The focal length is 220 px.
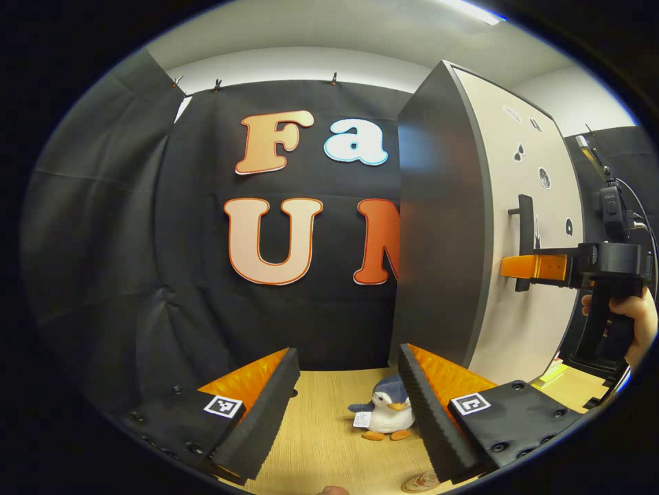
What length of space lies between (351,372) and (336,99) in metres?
1.203

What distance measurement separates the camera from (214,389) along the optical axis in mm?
78

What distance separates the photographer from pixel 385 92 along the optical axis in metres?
0.733

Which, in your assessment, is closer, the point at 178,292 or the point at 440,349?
the point at 440,349

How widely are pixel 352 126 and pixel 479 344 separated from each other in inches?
33.10

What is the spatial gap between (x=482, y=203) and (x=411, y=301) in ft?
1.015

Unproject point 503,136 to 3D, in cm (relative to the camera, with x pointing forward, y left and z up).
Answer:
(22.7, -27.8, 20.9)

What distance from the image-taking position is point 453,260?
313mm

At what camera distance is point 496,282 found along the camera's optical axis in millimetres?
233

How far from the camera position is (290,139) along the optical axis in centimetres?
68.4

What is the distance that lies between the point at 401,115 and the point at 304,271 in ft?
2.058

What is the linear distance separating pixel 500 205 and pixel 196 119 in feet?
3.416

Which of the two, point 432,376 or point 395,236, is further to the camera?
point 395,236

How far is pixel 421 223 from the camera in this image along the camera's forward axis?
436mm

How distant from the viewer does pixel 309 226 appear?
0.663 m

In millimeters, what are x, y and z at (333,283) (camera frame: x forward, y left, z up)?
(668, -11, -126)

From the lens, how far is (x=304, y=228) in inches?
26.10

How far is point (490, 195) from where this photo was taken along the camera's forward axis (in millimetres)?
234

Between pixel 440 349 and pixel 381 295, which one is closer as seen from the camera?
pixel 440 349

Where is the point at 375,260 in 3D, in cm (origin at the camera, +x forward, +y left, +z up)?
(66.1, -14.0, -4.7)

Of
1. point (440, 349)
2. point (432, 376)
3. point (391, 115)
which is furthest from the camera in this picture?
point (391, 115)

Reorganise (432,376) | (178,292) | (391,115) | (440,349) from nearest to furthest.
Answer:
1. (432,376)
2. (440,349)
3. (178,292)
4. (391,115)

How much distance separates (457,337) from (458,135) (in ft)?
1.225
